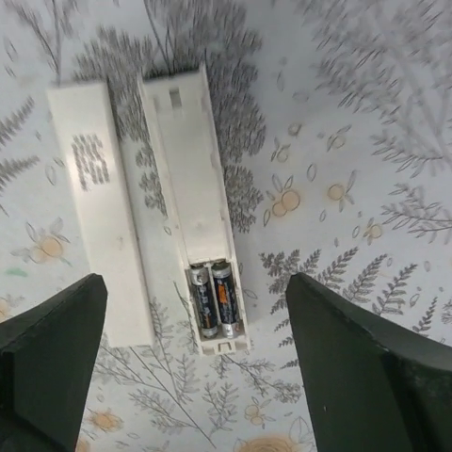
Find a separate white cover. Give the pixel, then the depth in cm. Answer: [99, 207], 21.2 cm
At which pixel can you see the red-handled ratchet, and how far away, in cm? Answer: I don't see the red-handled ratchet anywhere in the frame.
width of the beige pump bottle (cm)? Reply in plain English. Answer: I don't see a beige pump bottle.
